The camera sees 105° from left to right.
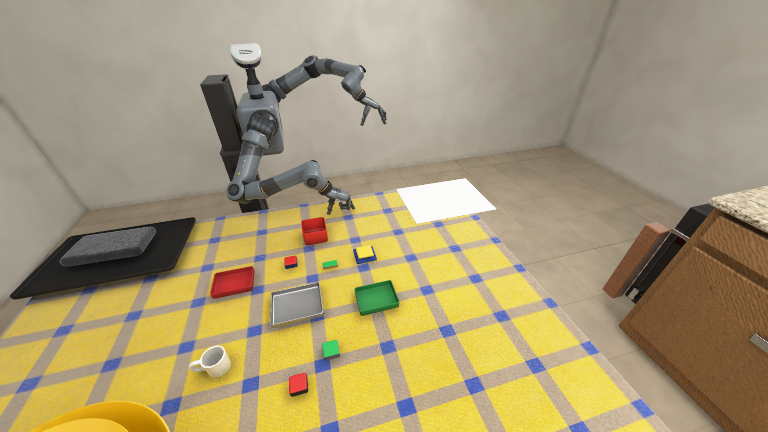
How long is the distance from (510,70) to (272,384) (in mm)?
3370

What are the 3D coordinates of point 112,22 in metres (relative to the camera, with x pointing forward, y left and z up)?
(2.039, 1.869, 1.332)

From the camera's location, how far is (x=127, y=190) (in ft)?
8.860

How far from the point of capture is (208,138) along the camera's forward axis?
2.632 m

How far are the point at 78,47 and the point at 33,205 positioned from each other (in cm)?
121.1

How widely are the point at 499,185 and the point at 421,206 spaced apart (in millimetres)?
1913

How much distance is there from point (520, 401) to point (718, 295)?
118.1cm

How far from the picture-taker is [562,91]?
335.1 cm

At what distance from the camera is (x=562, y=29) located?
293.3 centimetres

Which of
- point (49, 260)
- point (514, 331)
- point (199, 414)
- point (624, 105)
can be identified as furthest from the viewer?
point (624, 105)

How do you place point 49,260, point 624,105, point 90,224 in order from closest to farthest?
point 49,260 → point 90,224 → point 624,105

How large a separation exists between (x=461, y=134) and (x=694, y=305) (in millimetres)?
2441

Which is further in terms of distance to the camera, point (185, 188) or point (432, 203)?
point (185, 188)

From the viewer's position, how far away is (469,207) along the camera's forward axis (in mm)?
1401

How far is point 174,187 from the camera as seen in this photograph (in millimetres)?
2799

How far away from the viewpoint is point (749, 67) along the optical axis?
212.9 cm

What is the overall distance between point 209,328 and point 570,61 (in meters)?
3.927

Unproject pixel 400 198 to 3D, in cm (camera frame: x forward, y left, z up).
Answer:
(147.1, -8.2, 8.7)

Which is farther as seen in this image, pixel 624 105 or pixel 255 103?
pixel 624 105

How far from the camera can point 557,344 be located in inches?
33.79

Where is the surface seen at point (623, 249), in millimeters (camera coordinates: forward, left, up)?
(2262, -1829, -256)

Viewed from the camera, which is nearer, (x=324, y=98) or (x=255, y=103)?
(x=255, y=103)

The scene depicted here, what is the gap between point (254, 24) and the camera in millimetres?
2255
